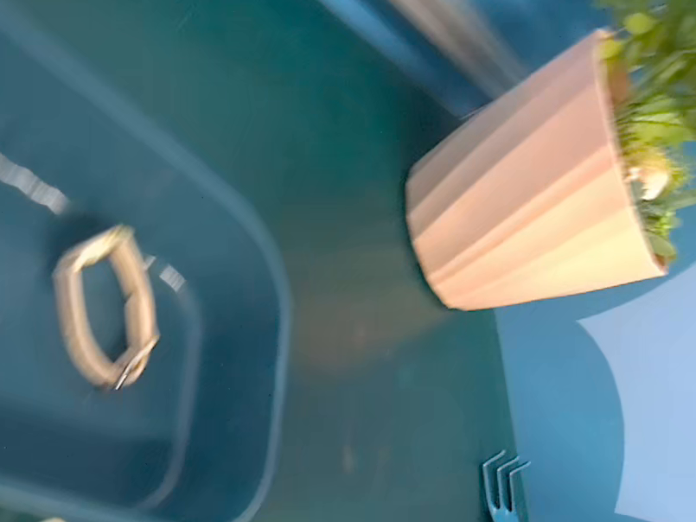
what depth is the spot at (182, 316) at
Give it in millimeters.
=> 323 mm
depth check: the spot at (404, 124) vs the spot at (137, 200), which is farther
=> the spot at (404, 124)
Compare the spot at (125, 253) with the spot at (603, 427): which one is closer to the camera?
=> the spot at (125, 253)
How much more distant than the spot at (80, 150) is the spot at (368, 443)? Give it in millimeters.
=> 185 mm
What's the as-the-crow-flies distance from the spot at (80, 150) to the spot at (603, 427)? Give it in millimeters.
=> 621 mm
